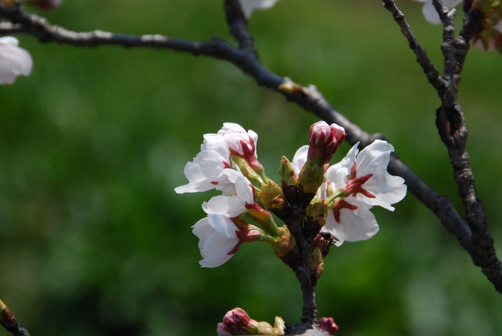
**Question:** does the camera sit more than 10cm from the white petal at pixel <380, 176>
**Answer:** Yep

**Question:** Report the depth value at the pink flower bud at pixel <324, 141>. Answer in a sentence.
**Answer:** I'd estimate 23.1cm.

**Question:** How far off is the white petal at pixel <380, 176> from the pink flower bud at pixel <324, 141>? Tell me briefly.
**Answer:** Looks like 1.8cm.

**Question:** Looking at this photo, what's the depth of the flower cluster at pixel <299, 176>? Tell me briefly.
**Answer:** Roughly 23.0cm.

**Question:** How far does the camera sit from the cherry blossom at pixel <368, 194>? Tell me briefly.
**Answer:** Estimated at 23.7cm.

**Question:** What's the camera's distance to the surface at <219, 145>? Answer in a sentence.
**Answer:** That's 23.2cm.

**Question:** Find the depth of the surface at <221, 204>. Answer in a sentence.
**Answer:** The surface at <221, 204> sits about 22.1cm away.

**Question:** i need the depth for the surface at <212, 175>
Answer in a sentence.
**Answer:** It's 22.8cm away.

